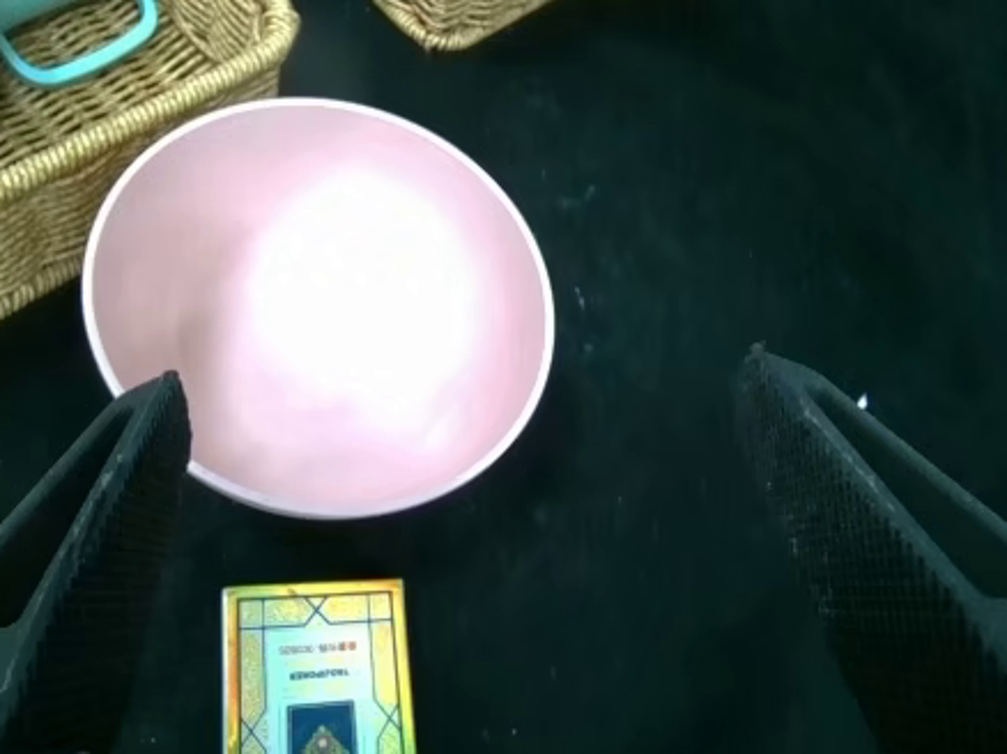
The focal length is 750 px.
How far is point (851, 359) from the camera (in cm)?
36.4
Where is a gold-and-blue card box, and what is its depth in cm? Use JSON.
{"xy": [316, 674], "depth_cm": 24.0}
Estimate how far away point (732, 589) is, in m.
0.301
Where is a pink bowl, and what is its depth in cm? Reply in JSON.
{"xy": [316, 274], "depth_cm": 29.8}
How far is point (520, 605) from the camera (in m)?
0.279
